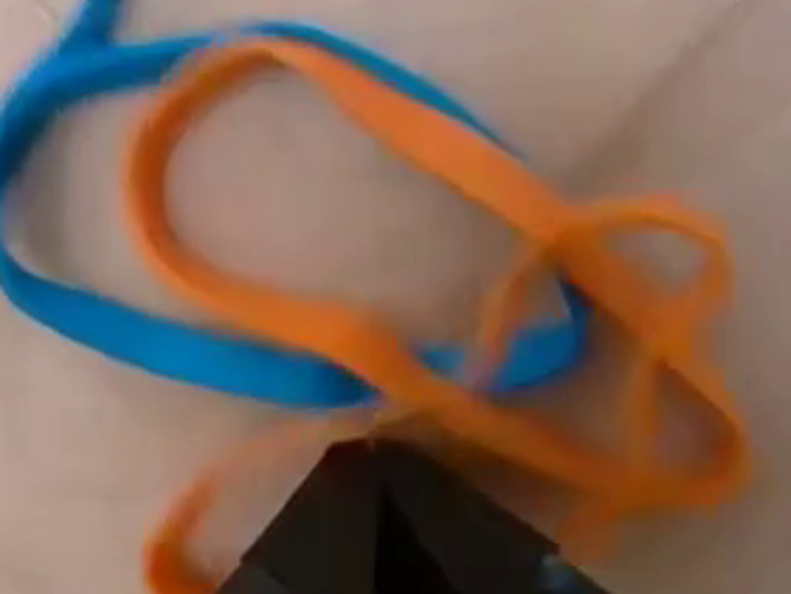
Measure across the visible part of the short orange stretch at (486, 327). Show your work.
Physical span ≈ 7.1 cm
Opposite edges: (125, 171), (745, 439)
Apparent span = sqrt((745 - 125)^2 + (439 - 171)^2) = 675 px
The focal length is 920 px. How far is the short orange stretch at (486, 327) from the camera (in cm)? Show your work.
Depth = focal length * physical span / apparent span = 920 * 7.1 / 675 = 9.7 cm
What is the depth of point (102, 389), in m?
0.110
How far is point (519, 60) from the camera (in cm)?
9.4
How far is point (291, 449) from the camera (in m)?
0.106
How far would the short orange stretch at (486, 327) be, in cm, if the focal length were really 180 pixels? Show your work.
Depth = focal length * physical span / apparent span = 180 * 7.1 / 675 = 1.9 cm
